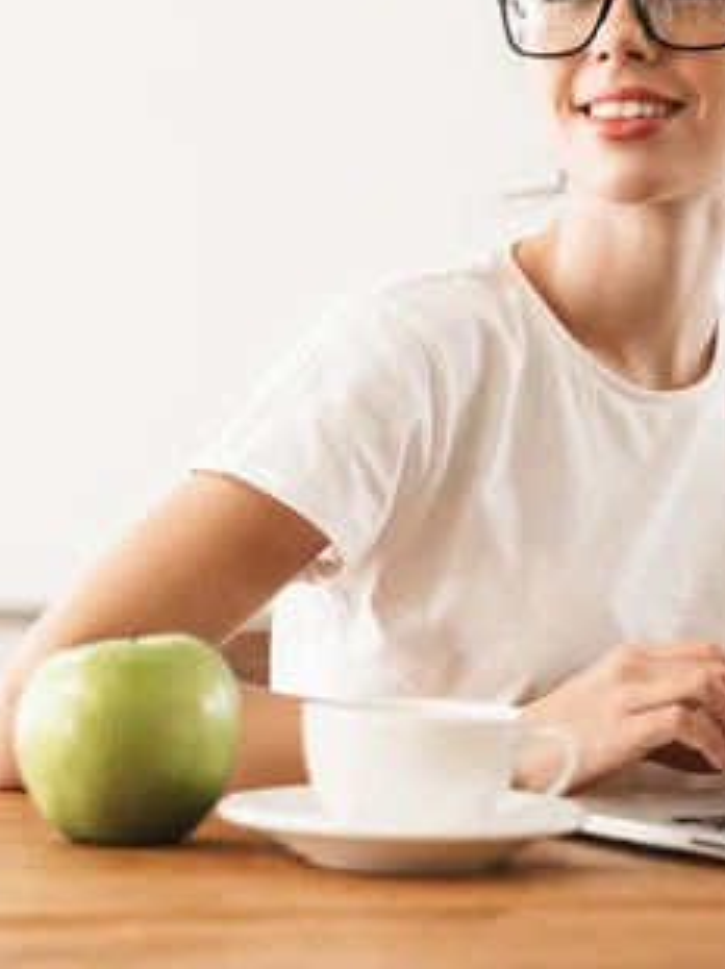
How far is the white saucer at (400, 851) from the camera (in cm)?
103.6
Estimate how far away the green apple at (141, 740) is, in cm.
109.1
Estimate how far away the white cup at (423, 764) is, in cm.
105.1
